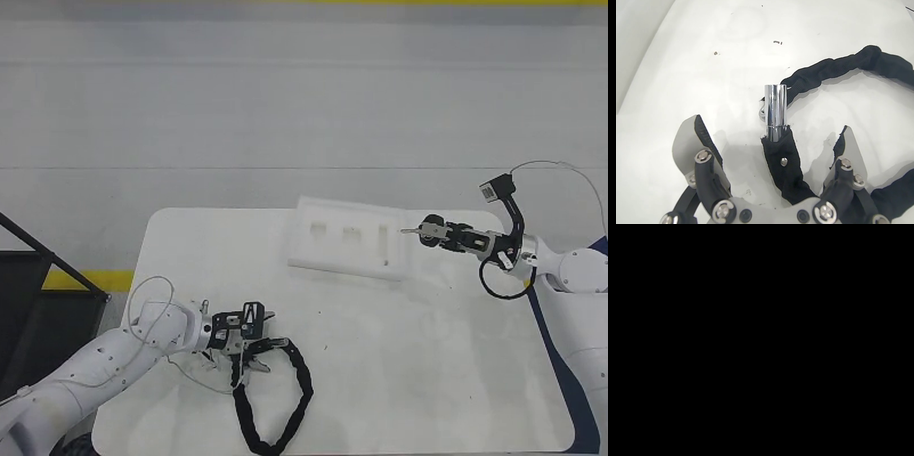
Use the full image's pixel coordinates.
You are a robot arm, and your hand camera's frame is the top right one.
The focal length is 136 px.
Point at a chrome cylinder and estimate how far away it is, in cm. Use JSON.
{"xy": [775, 108], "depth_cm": 11.4}
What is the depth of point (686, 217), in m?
0.070
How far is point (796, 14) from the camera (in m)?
0.189
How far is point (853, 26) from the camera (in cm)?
17.8
